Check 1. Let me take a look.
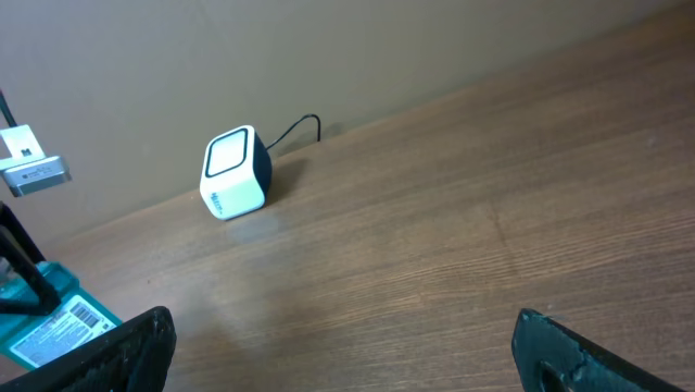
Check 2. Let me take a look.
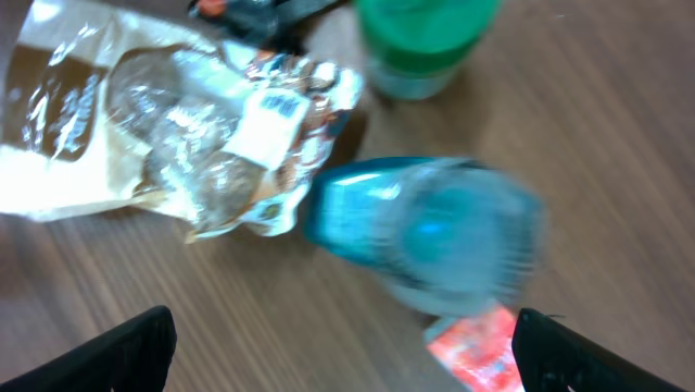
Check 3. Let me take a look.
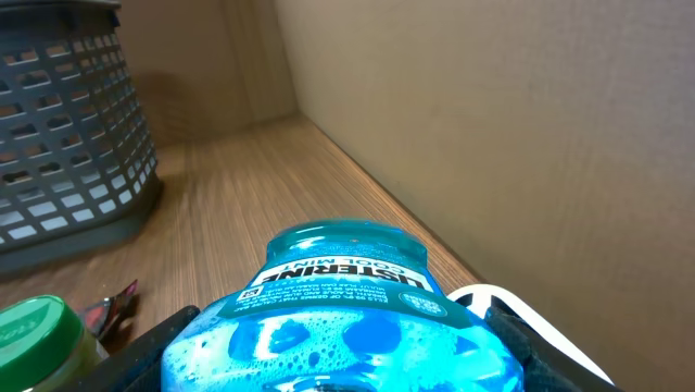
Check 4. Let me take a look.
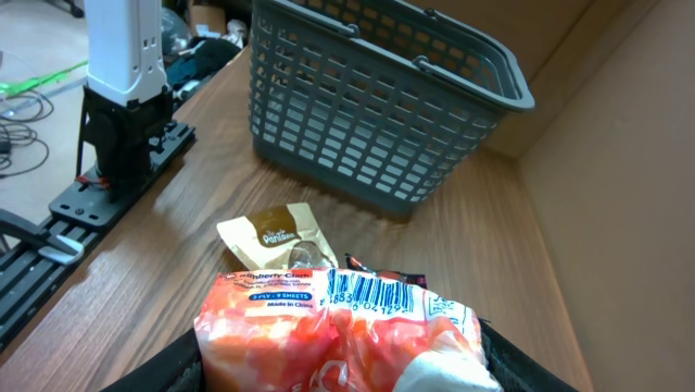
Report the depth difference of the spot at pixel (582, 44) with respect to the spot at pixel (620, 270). About 19.1 centimeters.
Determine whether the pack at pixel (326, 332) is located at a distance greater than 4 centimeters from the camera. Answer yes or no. Yes.
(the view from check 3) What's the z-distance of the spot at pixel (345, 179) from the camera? About 51.7 centimeters.
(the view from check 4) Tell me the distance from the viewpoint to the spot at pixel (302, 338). About 7.4 centimeters.
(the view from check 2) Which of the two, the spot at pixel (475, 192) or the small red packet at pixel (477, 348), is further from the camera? The small red packet at pixel (477, 348).
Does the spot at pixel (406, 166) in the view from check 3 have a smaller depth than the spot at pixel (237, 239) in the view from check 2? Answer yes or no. No.
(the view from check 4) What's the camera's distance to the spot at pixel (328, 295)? About 8.5 centimeters.
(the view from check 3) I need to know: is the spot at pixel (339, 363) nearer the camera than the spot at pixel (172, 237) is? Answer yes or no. Yes.
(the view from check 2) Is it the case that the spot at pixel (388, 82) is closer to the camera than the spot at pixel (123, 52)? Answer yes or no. Yes.
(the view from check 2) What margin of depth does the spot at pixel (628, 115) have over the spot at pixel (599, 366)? About 16.6 centimeters.
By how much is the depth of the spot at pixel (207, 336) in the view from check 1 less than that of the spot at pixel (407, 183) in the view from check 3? 8.2 centimeters.
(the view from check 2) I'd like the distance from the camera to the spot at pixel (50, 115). About 22.8 centimeters.
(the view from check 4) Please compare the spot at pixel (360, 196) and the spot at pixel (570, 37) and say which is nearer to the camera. The spot at pixel (360, 196).
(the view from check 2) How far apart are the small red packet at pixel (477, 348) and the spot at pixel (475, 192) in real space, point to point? About 14.2 centimeters.
